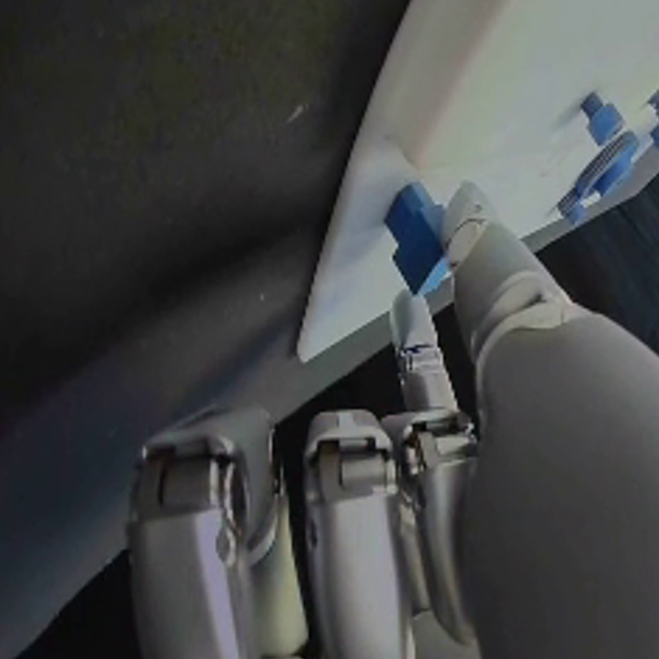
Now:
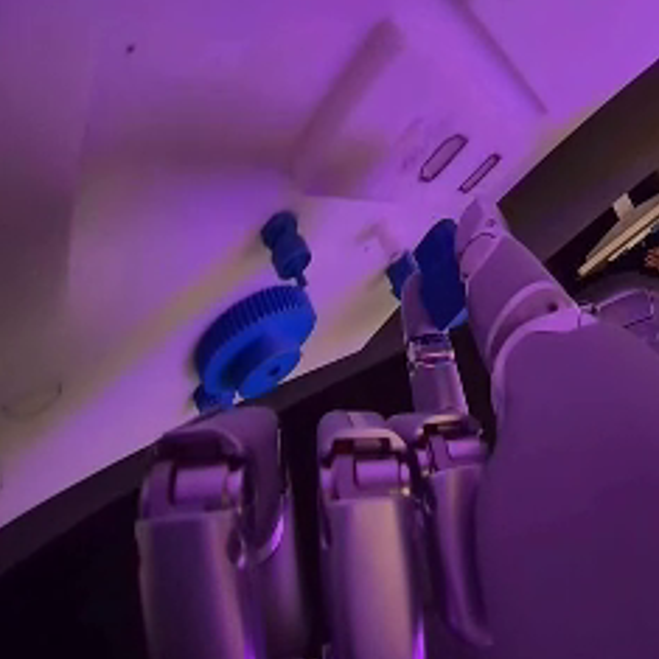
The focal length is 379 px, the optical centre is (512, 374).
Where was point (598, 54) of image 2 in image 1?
out of view
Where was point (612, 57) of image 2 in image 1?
out of view
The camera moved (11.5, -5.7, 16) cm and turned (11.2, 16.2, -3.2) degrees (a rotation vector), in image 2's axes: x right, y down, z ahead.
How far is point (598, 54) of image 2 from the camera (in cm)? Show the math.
Same point in image 1: out of view, so can't triangulate
Depth by eye ≈ 15.3 cm
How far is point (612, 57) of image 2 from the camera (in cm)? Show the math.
Same point in image 1: out of view, so can't triangulate
Depth by eye ≈ 16.2 cm
